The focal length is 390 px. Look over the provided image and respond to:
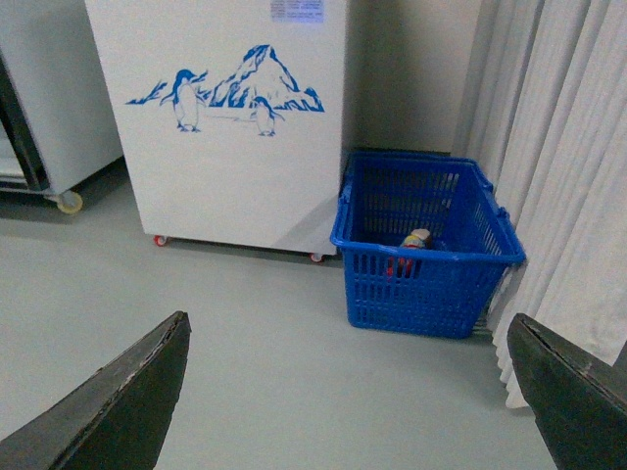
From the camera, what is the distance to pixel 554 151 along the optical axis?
23.52 inches

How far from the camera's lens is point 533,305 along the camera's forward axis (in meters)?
0.649

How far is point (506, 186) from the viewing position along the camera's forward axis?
30.13 inches

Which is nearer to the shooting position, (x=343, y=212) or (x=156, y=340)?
(x=156, y=340)

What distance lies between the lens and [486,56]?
39.65 inches

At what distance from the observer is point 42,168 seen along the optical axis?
1.004 m

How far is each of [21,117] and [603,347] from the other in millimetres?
1228

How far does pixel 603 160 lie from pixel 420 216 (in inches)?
22.57

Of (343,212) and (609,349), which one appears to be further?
(343,212)

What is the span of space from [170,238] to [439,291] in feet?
2.366

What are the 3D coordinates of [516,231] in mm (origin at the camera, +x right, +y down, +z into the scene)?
(368, -15, 704)

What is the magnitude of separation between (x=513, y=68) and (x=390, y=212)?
1.435ft

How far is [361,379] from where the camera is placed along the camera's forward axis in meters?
0.747

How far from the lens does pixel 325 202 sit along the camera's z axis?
2.900 ft

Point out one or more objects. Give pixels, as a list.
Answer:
- basket (421, 245)

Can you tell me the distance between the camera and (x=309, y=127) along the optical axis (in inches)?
31.45

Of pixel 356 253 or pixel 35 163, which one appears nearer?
pixel 356 253

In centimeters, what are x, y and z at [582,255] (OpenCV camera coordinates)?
(35.2, 2.0, 50.7)
